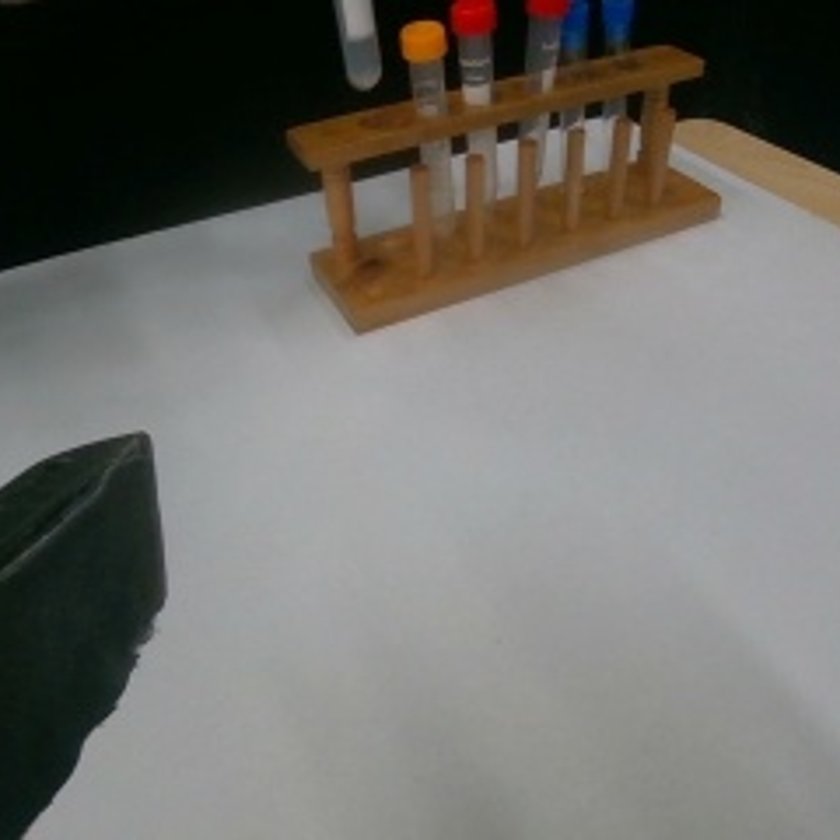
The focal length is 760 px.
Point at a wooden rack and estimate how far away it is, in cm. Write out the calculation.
Pixel: (400, 271)
Opposite edges: (493, 103), (531, 274)
Span in pixels = sqrt((531 - 493)^2 + (274 - 103)^2) = 175 px
Physical span: about 8.9 cm
Depth = focal length * physical span / span in pixels = 760 * 8.9 / 175 = 38.7 cm
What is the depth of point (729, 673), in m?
0.242
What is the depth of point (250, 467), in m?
0.321
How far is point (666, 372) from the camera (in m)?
0.355
